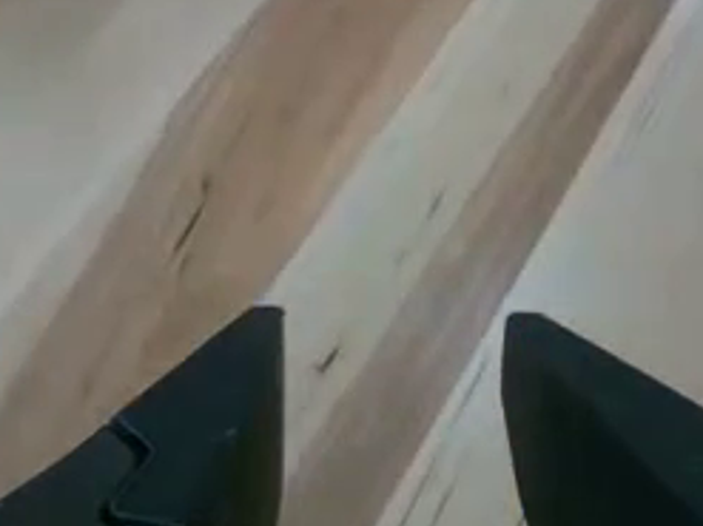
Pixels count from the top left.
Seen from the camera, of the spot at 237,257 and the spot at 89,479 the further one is the spot at 237,257.
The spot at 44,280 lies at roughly 197 millimetres from the camera.
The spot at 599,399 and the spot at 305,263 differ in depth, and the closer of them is the spot at 599,399.
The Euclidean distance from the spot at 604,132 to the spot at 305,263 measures 80 millimetres.
